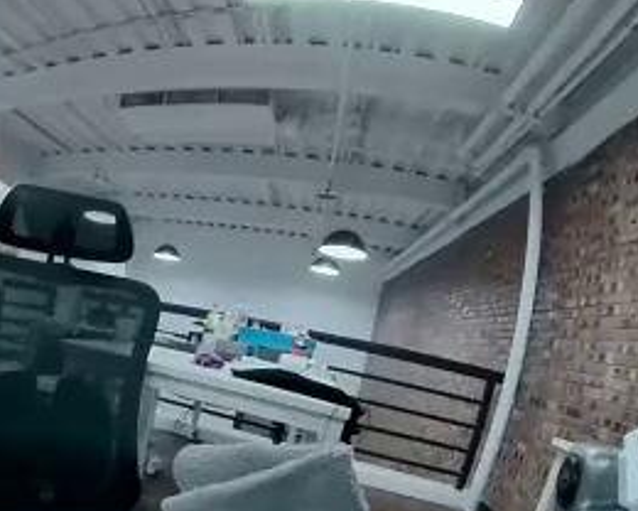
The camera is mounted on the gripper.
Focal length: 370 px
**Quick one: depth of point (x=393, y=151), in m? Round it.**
4.26 metres, roughly.

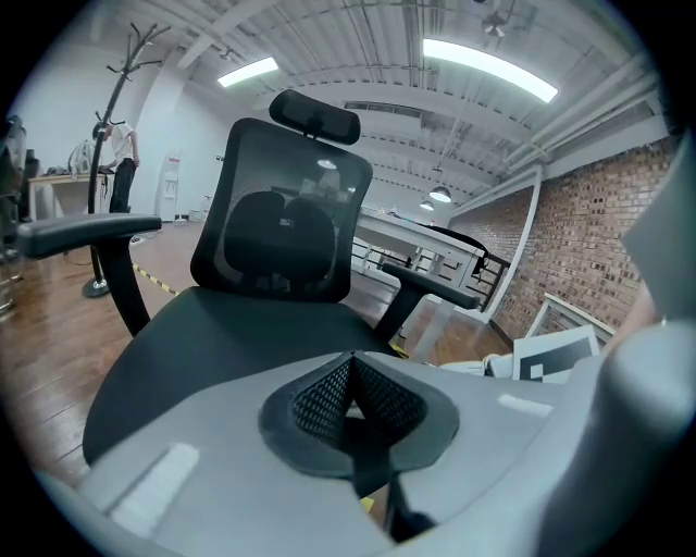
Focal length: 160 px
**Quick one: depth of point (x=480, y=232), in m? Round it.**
3.31 metres, roughly.

